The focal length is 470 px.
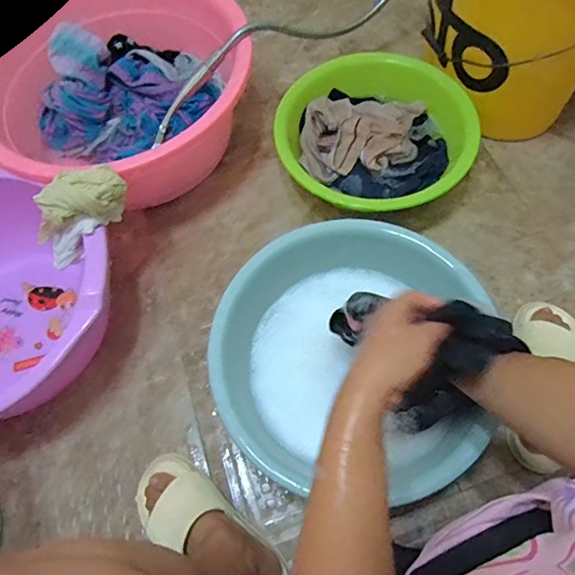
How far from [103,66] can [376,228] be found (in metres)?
0.58

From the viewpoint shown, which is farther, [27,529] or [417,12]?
[417,12]

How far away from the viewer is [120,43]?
0.89 m

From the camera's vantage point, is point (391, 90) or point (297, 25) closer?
point (391, 90)

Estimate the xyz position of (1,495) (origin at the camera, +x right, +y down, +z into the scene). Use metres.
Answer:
(-0.407, 0.296, 0.667)

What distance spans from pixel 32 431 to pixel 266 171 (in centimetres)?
57.5

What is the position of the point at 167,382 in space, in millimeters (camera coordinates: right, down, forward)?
(-188, 149, 734)

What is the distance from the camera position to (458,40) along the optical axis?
0.76 metres

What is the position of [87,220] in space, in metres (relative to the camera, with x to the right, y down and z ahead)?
(-0.274, -0.092, 0.641)

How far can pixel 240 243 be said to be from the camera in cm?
82.2

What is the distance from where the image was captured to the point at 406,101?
0.83 metres

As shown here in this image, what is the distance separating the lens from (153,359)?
74.5cm

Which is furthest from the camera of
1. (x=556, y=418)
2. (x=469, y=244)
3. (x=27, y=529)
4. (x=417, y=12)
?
(x=417, y=12)

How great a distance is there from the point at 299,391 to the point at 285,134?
415 millimetres

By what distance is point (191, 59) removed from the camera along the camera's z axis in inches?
36.00

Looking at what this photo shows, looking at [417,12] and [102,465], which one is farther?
[417,12]

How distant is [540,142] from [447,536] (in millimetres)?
746

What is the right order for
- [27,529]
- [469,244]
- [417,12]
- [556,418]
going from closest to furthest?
[556,418]
[27,529]
[469,244]
[417,12]

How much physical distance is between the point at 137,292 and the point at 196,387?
0.20 meters

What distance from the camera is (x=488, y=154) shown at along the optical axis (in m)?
0.86

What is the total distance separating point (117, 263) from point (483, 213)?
64.3 centimetres

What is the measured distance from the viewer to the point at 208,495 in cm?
65.1

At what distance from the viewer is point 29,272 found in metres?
0.82
